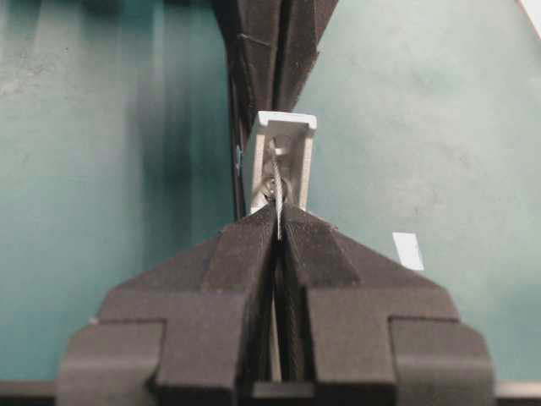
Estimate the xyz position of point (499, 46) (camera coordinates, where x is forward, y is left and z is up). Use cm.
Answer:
(33.2, -14.8, 9.5)

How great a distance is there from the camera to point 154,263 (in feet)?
0.65

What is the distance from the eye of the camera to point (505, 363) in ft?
0.29

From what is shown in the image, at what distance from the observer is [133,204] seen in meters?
0.21

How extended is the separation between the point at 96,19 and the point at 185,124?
76 mm

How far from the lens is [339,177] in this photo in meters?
0.24

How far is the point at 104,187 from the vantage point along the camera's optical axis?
211mm

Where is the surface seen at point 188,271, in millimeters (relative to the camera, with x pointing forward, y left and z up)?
(76, 10, -10)

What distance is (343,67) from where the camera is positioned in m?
0.29

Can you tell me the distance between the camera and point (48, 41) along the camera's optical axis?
0.25m

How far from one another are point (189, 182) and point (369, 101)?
110 millimetres

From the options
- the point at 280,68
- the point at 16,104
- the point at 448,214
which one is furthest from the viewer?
the point at 448,214

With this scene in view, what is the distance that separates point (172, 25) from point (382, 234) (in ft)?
0.57

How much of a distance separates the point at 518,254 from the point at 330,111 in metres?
0.11

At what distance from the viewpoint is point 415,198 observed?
0.25 meters

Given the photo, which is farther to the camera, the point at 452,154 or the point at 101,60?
the point at 452,154

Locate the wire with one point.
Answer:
(276,199)

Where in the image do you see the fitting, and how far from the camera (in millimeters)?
[283, 161], 184 millimeters

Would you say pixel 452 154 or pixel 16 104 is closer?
pixel 16 104
